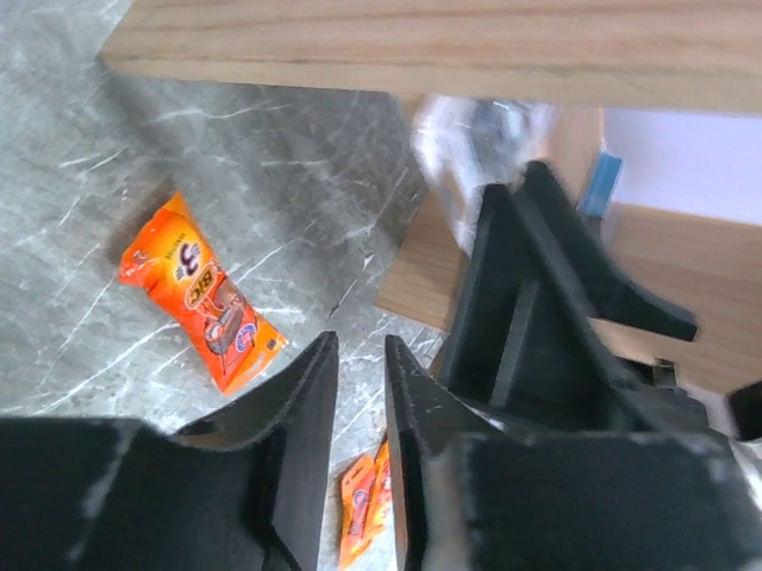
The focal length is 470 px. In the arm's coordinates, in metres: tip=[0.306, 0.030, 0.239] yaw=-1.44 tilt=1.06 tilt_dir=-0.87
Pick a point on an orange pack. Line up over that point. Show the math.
Orange pack: pixel (170, 261)
Spot straight below the gripper: (46, 232)
Error right in the image ~ 0.054 m
Error up in the image ~ -0.026 m
Image right, in the arm's axes = (cos(yaw), sin(yaw)) = (cos(-1.44), sin(-1.44)) = (0.130, -0.991)
Image up, in the arm's axes = (-sin(yaw), cos(yaw)) = (0.991, 0.130)
Move = error right * image right + error up * image up = 0.054 * (0.130, -0.991) + (-0.026) * (0.991, 0.130) = (-0.019, -0.057) m
Target = tip + move = (0.306, 0.030) + (-0.019, -0.057) = (0.287, -0.027) m
Length of the move = sqrt((-0.019)**2 + (-0.057)**2) = 0.060 m
Lined up before the move (within 0.02 m)? 0.060 >= 0.02, so no
